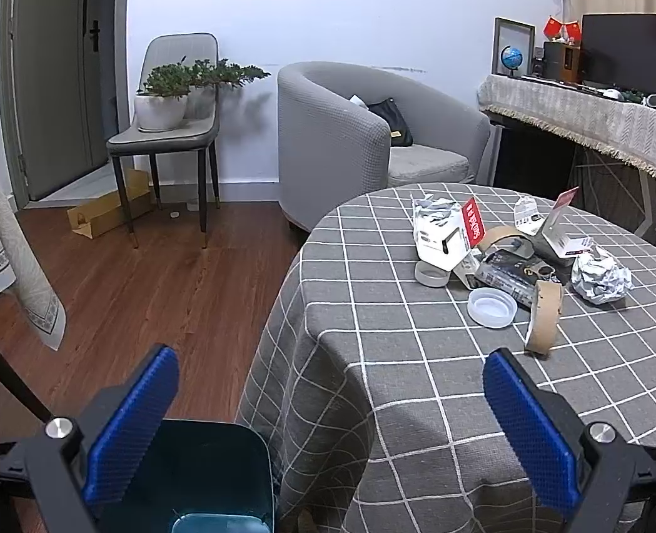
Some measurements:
distance from the spot at pixel (55, 370) to the spot at pixel (578, 39), in centimetres? Around 250 centimetres
i need the depth for the spot at pixel (55, 370)
I need it in centimetres. Around 81 centimetres
Taking the spot at pixel (161, 330) as the closer one, how much farther is the spot at pixel (282, 226), in centimetres? Around 61 centimetres
Q: distance between the spot at pixel (374, 461) and the spot at pixel (77, 14), in centimetres? Around 285 centimetres
The spot at pixel (77, 14) vs the spot at pixel (374, 461), which is nearer the lens? The spot at pixel (374, 461)
